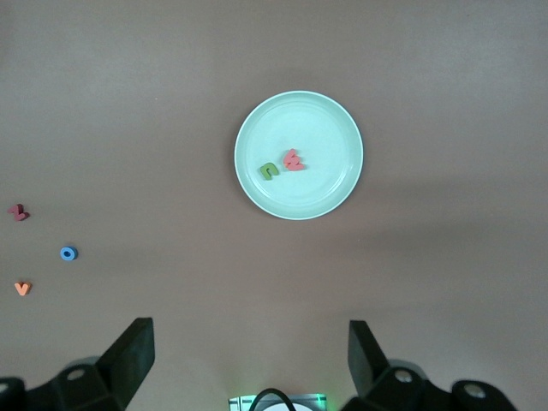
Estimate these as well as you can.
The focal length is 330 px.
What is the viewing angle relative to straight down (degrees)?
15
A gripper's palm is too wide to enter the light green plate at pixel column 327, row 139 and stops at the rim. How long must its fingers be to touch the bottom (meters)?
0.020
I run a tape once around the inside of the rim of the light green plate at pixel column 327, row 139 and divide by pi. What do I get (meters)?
0.188
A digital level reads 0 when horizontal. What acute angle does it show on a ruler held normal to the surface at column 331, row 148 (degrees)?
87
